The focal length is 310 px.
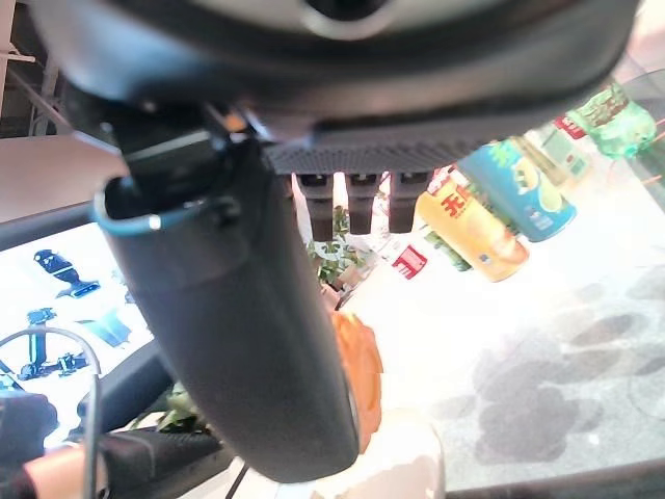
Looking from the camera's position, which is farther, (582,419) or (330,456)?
(582,419)

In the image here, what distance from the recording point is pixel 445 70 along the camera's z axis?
0.147 feet

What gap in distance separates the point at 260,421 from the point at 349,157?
0.221 feet

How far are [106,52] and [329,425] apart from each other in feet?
0.298

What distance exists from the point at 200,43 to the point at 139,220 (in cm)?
2.8

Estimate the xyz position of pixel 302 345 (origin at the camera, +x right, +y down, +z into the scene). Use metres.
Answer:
(-0.006, 0.019, 0.070)

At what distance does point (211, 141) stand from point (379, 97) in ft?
0.090

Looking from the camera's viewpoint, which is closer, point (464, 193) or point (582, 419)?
point (582, 419)

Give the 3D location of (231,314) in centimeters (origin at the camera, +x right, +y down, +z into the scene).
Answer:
(-1.8, 1.0, 6.0)

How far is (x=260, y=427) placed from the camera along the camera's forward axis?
0.080 metres

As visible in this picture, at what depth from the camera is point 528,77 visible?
0.046 meters

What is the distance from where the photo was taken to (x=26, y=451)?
0.800ft

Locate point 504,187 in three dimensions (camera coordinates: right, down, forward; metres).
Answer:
(0.193, -0.079, 0.343)

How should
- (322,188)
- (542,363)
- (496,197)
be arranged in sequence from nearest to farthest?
(322,188) < (542,363) < (496,197)

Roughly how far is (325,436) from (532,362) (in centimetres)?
27.6

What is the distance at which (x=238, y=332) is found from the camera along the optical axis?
62 millimetres

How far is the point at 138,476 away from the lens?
229 millimetres

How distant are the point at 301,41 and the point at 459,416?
331 millimetres

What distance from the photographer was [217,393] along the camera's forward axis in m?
0.071

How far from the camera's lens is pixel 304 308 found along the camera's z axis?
0.069 m

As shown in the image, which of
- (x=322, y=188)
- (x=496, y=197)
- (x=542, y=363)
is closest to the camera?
(x=322, y=188)

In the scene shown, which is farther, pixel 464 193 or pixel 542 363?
pixel 464 193

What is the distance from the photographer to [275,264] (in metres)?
0.061
